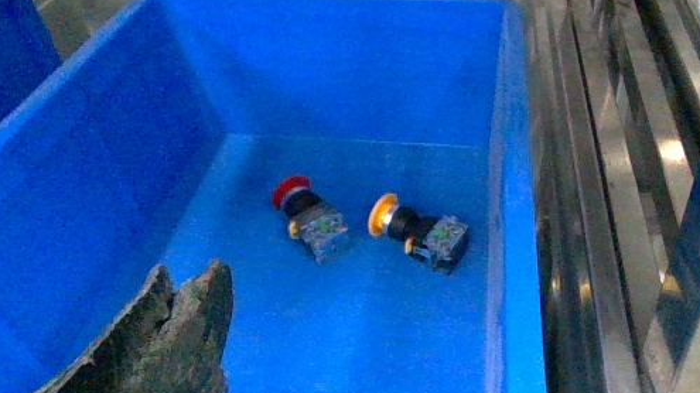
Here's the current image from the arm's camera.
Work out how far the gripper fingertips are from the red cap. [centimeters] Just the number.
44.2
on the wrist cam picture how far up or down is the blue box seen at column 385, row 373 from where the fingers aim
[centimeters]
down: 26.5
In this wrist-cam shot, is the blue box seen at column 385, row 373 on the left or the right side of the fingers?
left
How much more must the gripper move forward for its fingers to be level with the blue box seen at column 385, row 373? [centimeters] Just the number.
19.7
